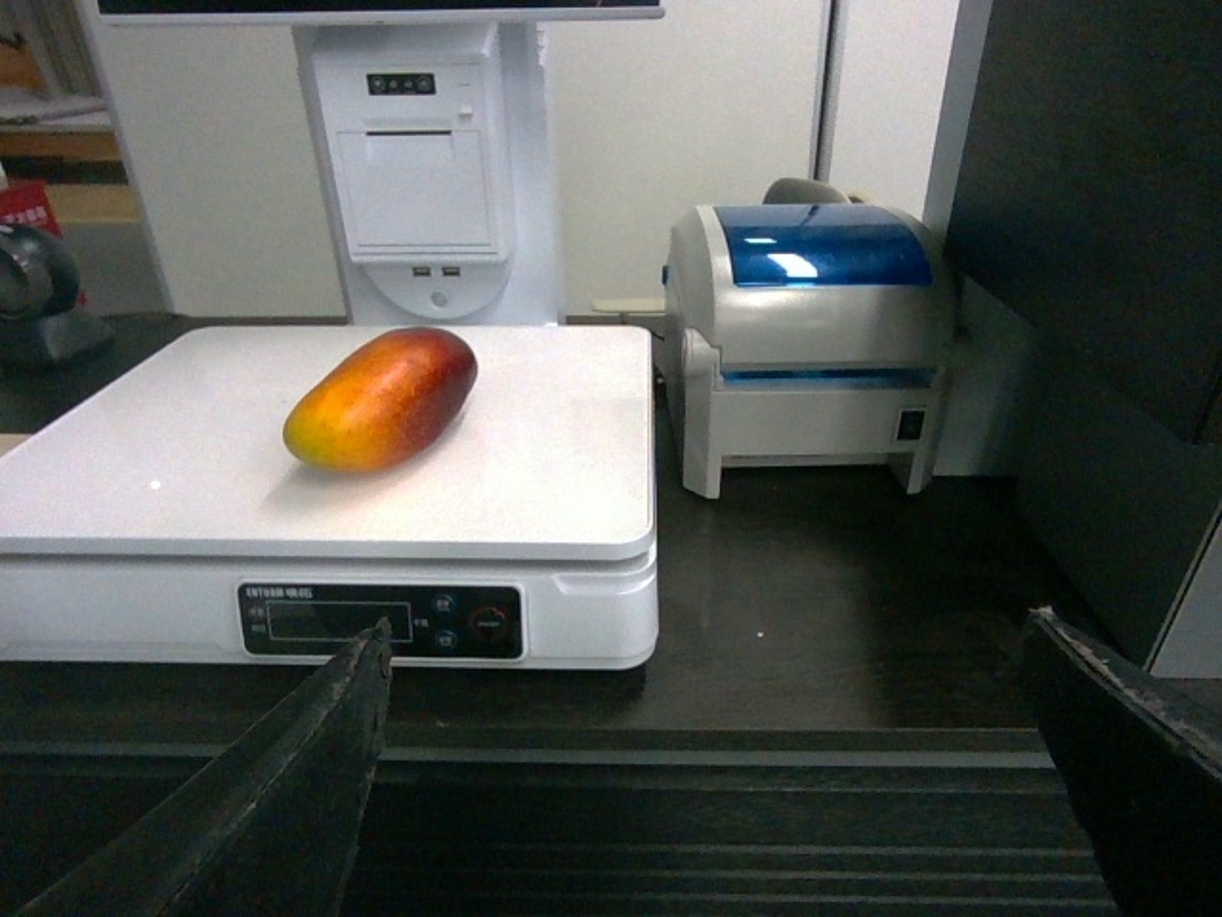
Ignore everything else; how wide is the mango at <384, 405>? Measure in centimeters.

Maybe 5.8 cm.

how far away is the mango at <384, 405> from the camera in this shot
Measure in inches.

The camera is 14.7 in from the mango at <384, 405>.

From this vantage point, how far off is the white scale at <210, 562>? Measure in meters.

Roughly 0.355 m.

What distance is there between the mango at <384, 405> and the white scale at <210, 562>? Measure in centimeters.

10.6 cm or so.

